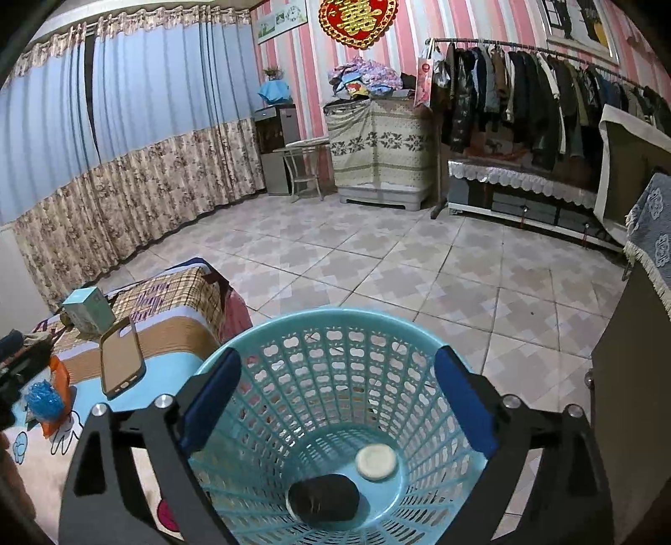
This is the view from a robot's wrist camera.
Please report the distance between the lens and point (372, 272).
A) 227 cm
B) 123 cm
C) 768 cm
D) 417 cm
B)

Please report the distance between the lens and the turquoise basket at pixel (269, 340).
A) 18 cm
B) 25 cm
B)

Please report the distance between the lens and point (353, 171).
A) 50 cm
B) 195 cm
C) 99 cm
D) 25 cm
B)

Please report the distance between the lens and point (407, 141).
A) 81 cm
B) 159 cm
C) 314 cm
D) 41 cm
B)

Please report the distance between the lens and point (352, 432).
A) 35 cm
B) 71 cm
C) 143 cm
A)

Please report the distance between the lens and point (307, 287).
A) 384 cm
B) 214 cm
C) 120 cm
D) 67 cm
C)

